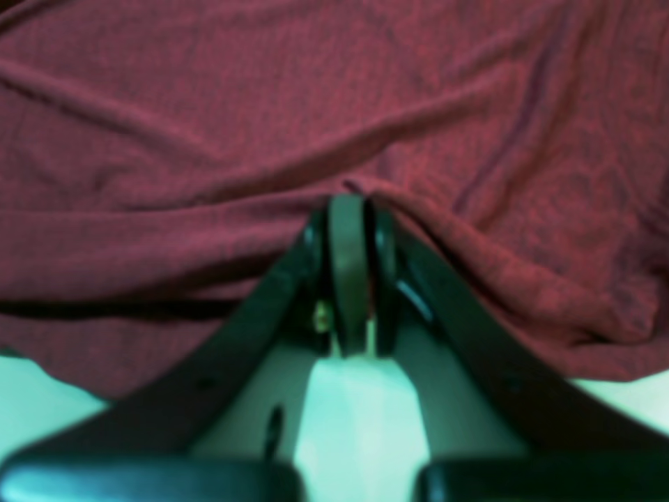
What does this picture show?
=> A dark gripper reaches toward a rumpled dark red cloth lying on a pale, greenish-white surface.
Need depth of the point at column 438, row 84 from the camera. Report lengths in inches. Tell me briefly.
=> I'd say 6.9 in.
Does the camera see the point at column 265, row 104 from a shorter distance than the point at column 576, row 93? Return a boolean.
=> False
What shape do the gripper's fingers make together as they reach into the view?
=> A narrowing wedge
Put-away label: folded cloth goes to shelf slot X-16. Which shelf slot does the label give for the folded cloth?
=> The label gives shelf slot X-16.
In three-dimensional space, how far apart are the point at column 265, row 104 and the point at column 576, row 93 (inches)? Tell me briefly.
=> I'd say 5.7 in.
